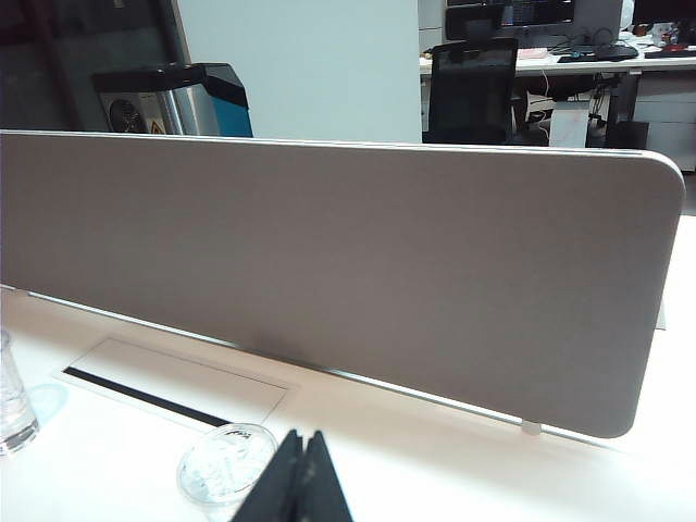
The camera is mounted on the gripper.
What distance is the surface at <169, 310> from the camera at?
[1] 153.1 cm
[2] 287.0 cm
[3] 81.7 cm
[3] 81.7 cm
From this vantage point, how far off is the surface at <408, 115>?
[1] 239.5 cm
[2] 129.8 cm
[1] 239.5 cm
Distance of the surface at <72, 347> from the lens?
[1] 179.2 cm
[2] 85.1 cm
[2] 85.1 cm
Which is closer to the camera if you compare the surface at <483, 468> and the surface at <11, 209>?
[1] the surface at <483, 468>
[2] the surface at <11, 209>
[1] the surface at <483, 468>
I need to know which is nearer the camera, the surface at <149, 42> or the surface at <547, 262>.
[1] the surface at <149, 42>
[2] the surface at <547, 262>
[2] the surface at <547, 262>
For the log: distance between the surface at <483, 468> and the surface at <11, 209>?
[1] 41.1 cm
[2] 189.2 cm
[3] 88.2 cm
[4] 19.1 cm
[3] 88.2 cm
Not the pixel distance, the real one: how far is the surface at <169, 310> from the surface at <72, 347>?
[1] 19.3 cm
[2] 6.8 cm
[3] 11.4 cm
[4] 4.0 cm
[1] 19.3 cm
